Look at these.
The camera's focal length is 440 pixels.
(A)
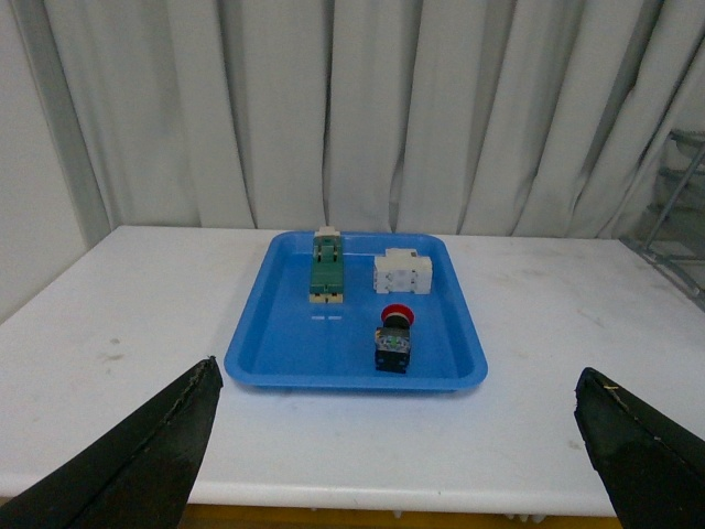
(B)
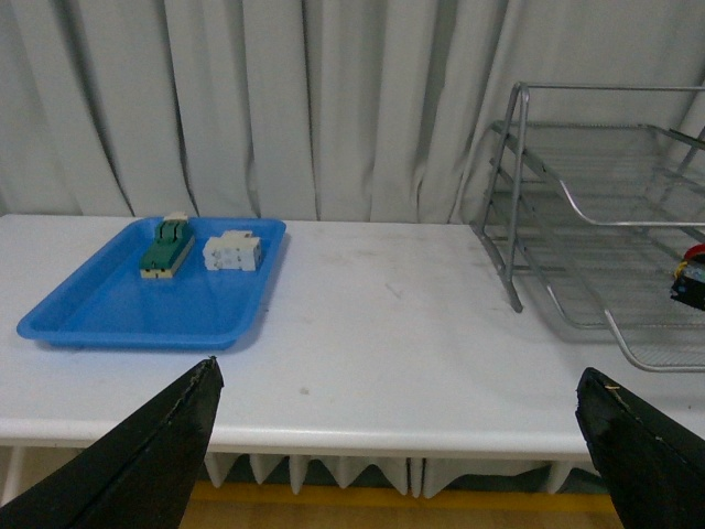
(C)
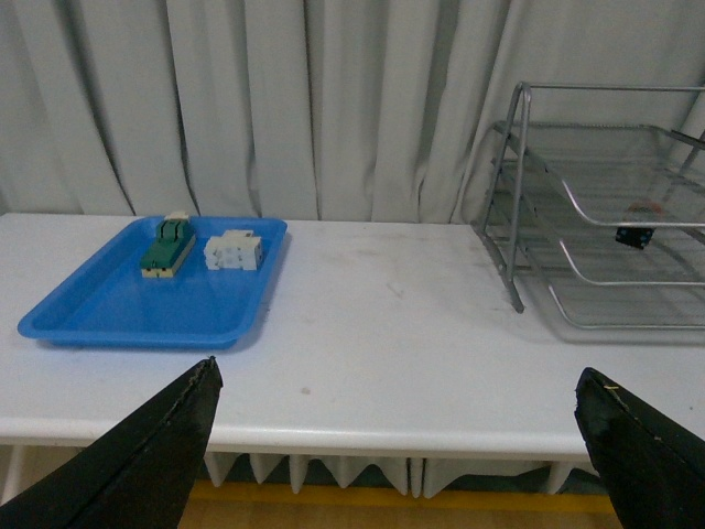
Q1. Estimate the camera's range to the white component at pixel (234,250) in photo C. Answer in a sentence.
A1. The camera depth at the white component at pixel (234,250) in photo C is 637 millimetres.

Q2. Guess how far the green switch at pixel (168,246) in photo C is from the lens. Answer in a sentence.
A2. Relative to the camera, the green switch at pixel (168,246) in photo C sits at a depth of 655 millimetres.

